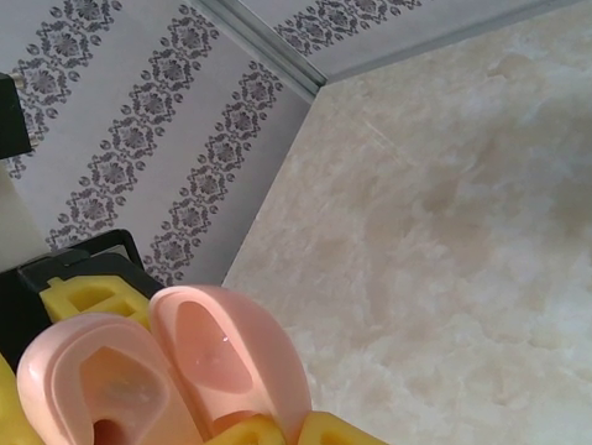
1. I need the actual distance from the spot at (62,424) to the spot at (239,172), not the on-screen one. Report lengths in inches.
30
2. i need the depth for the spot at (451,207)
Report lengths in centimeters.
44
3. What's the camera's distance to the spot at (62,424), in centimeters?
7
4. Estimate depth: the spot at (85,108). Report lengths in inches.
27
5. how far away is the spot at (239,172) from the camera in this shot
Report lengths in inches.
32
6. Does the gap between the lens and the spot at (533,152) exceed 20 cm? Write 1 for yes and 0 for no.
1
